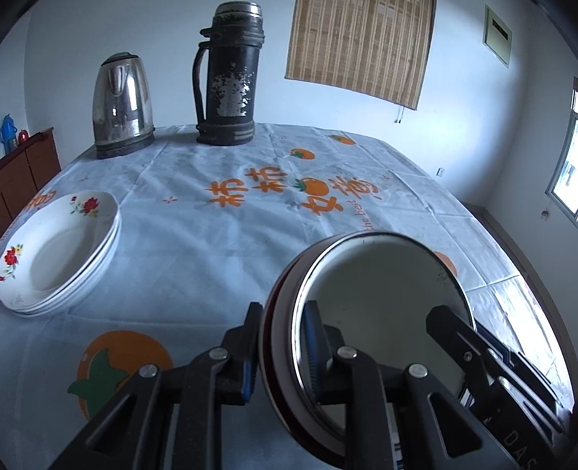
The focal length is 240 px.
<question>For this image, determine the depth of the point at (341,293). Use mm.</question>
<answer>Its depth is about 125 millimetres.</answer>
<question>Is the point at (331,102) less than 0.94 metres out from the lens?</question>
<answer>nope</answer>
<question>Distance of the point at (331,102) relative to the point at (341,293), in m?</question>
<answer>My estimate is 1.868 metres.</answer>
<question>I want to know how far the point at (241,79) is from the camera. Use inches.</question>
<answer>Roughly 15.2 inches.</answer>
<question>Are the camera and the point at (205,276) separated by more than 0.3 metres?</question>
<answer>nope</answer>
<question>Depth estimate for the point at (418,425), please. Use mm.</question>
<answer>Somewhere near 40 millimetres.</answer>
